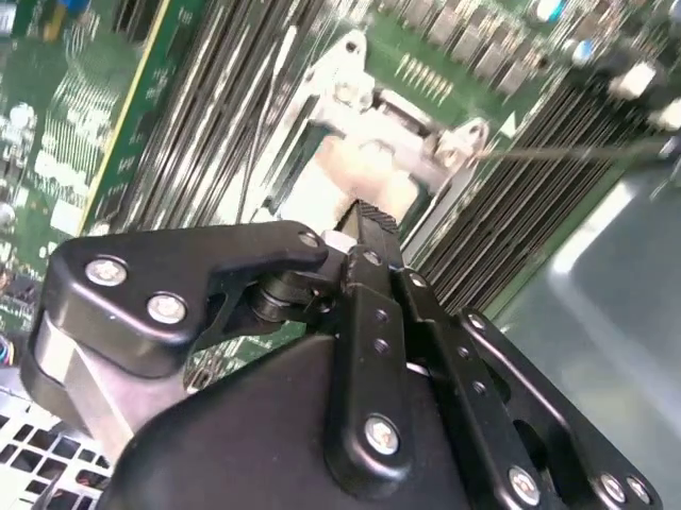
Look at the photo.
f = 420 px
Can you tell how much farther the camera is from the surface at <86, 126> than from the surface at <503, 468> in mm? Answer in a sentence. The surface at <86, 126> is farther by 91 millimeters.
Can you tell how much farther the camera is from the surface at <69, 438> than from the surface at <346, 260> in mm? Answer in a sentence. The surface at <69, 438> is farther by 113 millimeters.
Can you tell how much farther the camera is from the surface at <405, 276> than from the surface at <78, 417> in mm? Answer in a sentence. The surface at <405, 276> is farther by 54 millimeters.
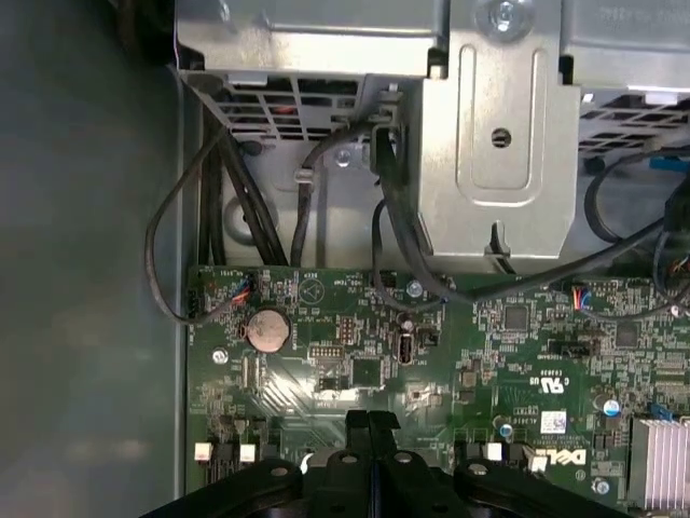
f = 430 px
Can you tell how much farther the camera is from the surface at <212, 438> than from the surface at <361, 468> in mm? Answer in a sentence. The surface at <212, 438> is farther by 107 millimeters.
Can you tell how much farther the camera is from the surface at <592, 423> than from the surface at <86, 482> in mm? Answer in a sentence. The surface at <592, 423> is farther by 91 millimeters.
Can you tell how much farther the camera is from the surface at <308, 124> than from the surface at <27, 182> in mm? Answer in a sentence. The surface at <308, 124> is farther by 89 millimeters.
